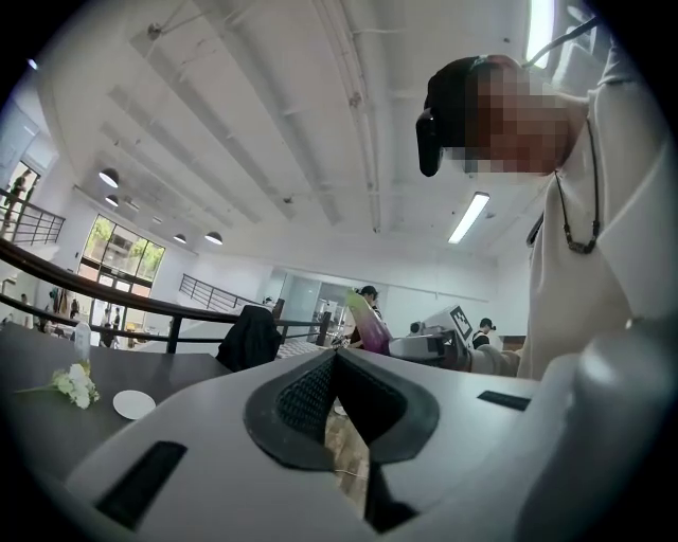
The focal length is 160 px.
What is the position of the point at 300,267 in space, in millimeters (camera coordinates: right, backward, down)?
(-976, -4321, -95)

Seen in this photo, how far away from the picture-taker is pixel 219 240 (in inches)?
149.96

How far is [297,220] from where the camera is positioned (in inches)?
186.41

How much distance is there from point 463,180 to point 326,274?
3.38 m

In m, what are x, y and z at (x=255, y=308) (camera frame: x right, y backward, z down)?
(-0.632, -1.171, 0.300)

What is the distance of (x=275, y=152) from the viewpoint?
2540 mm

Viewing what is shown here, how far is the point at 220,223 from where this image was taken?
5.14 m

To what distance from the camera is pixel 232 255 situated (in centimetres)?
518.2

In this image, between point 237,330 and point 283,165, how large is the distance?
10.436ft

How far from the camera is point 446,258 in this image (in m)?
3.16

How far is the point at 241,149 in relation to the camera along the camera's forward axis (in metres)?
2.54

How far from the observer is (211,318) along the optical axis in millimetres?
1018

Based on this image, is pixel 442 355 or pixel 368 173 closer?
pixel 442 355

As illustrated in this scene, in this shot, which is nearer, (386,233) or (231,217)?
(386,233)

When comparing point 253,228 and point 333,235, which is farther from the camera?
point 253,228

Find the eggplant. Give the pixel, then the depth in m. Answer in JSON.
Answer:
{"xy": [364, 317], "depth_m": 0.217}

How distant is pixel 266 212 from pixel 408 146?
4107 mm

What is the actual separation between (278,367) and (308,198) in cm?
401.6
